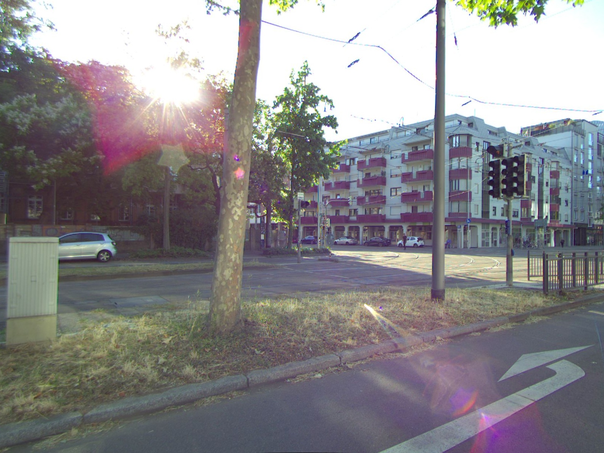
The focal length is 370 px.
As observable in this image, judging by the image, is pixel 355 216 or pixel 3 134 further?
pixel 355 216

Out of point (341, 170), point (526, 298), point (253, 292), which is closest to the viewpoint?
point (526, 298)

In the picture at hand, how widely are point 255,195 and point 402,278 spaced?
16.2 meters

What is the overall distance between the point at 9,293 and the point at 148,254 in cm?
1841

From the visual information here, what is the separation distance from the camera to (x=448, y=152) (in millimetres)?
49379

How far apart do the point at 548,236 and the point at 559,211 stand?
6.45 metres

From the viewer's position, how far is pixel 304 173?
26.4m

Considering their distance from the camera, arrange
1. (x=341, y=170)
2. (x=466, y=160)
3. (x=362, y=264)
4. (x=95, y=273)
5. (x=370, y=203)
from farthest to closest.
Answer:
(x=341, y=170) → (x=370, y=203) → (x=466, y=160) → (x=362, y=264) → (x=95, y=273)

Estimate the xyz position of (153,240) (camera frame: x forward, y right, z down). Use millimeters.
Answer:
(26323, -10503, 971)

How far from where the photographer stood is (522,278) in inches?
469

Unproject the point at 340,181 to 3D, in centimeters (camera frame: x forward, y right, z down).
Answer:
(6218, 646, -719)

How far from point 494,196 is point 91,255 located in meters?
19.0

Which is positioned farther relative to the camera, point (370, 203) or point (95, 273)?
point (370, 203)

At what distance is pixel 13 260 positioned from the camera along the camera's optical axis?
418cm

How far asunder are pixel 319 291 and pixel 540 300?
15.0 ft

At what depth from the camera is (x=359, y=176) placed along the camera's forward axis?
61237 millimetres

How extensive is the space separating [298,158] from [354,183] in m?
36.1

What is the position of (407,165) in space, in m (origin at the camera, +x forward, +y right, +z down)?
(54.59, 15.55, -8.63)

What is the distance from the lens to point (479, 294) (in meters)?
7.74

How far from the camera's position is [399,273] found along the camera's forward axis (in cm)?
1401

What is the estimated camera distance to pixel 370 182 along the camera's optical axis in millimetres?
57756

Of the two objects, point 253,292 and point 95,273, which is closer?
point 253,292

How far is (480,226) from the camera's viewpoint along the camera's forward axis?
171ft
